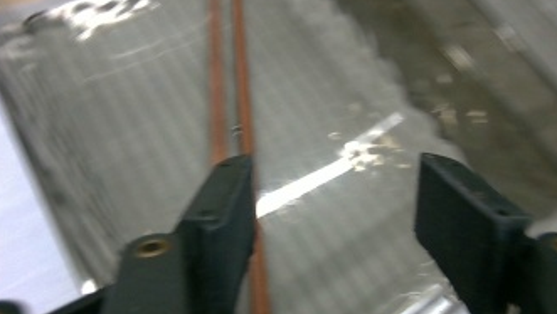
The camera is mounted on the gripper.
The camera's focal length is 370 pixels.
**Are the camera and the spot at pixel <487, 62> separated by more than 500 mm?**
no

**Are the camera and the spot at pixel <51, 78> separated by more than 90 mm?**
yes

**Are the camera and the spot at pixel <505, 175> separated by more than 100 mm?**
yes

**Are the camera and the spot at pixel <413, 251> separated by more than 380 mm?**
no

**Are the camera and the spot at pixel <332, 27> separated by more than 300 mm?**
no

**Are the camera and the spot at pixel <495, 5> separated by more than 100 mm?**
yes

